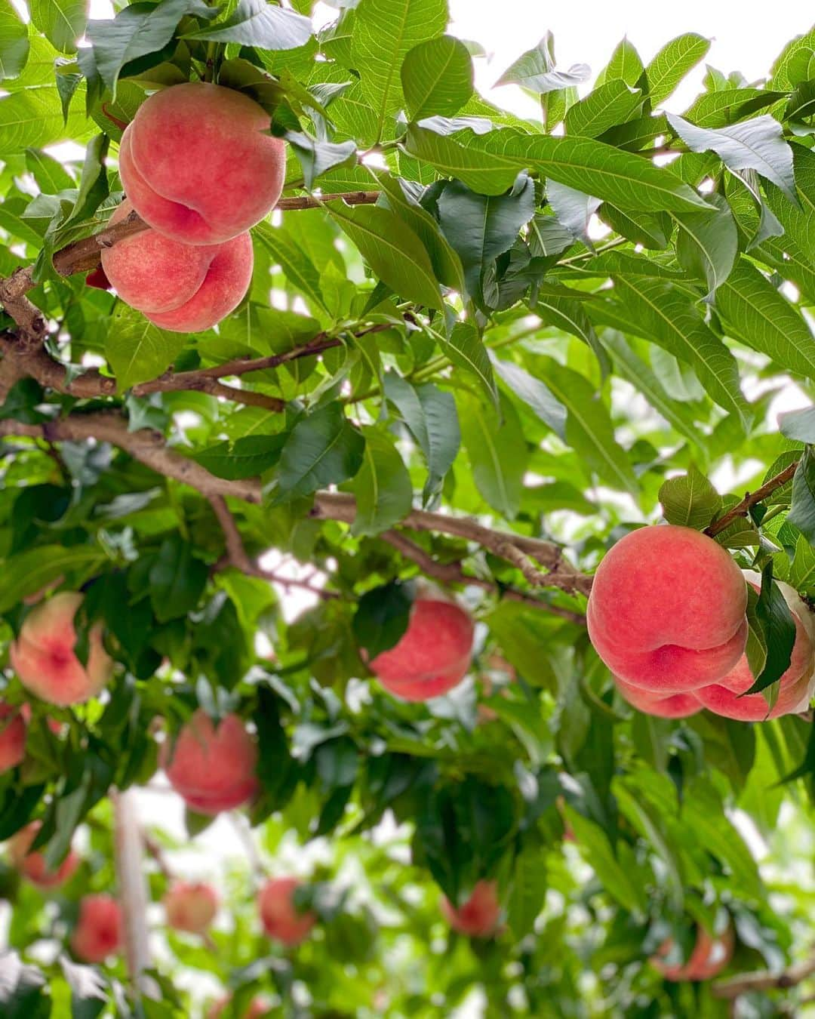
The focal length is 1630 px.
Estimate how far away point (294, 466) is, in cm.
91.1
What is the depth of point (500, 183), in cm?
74.7
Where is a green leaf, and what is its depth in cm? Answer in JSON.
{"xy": [552, 164], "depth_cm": 74.0}
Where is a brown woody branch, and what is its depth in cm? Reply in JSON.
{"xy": [751, 500], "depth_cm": 84.0}
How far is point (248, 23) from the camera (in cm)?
68.4
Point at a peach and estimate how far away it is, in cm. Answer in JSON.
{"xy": [201, 163], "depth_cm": 72.5}
